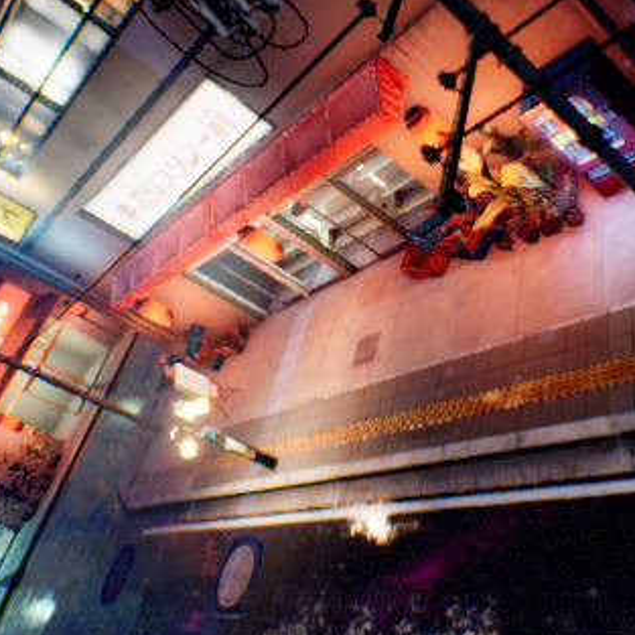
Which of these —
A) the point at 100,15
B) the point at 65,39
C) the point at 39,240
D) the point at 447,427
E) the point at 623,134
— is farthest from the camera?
the point at 39,240

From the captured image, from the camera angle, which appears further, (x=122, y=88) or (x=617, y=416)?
(x=122, y=88)

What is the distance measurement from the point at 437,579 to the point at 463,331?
12.0ft

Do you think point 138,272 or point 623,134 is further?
point 138,272

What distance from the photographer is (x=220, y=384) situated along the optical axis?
18.1m

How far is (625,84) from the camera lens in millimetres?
8334

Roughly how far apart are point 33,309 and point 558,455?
24.6m

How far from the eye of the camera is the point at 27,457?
88.6ft

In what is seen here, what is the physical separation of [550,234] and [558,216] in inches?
12.9

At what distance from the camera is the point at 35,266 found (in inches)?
693

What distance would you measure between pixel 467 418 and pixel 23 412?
2527 centimetres

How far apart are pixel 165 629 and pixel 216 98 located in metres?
10.6

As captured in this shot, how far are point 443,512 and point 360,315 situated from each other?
16.8 feet

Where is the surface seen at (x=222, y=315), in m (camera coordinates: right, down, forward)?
(-2.48, -0.21, 18.09)

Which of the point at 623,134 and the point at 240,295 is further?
the point at 240,295

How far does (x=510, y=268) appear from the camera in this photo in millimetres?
10454

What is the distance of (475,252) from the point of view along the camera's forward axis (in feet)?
36.3

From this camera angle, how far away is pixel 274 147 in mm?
11287

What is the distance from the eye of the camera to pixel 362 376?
12.6 m

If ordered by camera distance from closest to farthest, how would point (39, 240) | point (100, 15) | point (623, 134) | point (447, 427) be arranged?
point (623, 134), point (447, 427), point (100, 15), point (39, 240)

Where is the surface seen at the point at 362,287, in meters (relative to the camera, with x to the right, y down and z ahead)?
(1.04, -0.77, 14.30)

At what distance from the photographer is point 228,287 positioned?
1737 cm

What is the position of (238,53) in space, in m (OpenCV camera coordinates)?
(-1.28, -4.39, 10.34)
